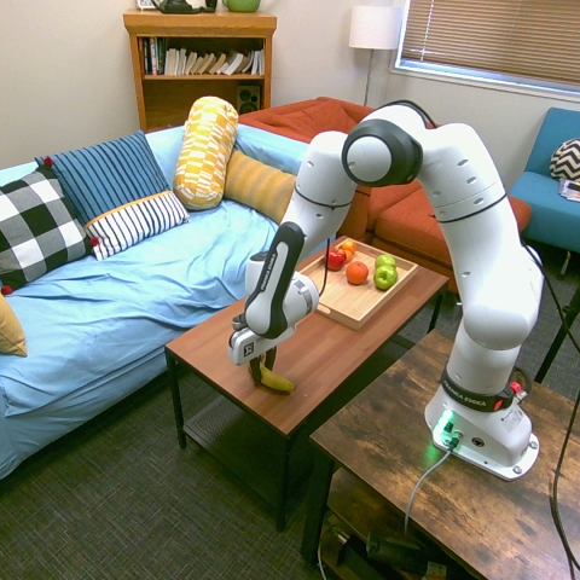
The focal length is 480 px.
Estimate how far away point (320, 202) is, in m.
0.877
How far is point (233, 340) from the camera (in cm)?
109.9
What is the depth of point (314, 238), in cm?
89.6
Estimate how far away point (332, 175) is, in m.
0.848
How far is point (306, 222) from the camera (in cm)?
89.2
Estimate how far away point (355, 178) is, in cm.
85.9
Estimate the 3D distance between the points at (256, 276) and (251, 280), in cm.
1.8
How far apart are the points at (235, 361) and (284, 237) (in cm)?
35.4
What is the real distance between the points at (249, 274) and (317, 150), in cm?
32.6
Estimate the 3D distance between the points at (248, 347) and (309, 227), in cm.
36.4
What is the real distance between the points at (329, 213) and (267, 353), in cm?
45.1
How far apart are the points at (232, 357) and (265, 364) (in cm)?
14.0
